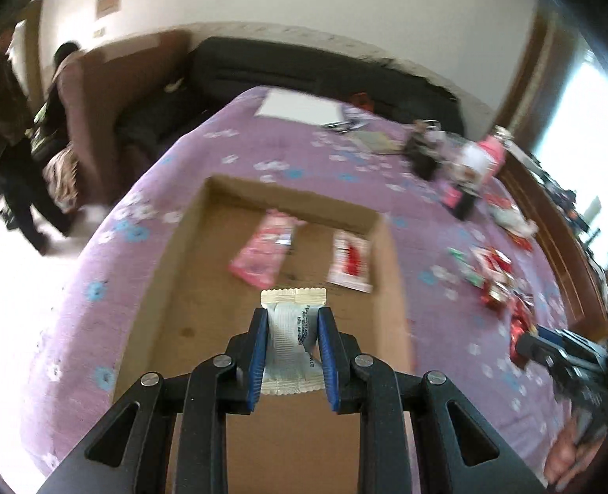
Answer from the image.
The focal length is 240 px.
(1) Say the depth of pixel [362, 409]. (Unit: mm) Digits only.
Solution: 61
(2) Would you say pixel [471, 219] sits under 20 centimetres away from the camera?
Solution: No
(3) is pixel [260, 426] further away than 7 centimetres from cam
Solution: Yes
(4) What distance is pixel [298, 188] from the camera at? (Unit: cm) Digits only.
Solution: 31.0
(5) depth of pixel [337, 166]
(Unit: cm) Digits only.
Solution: 37.3
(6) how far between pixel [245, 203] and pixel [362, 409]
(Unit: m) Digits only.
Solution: 0.237
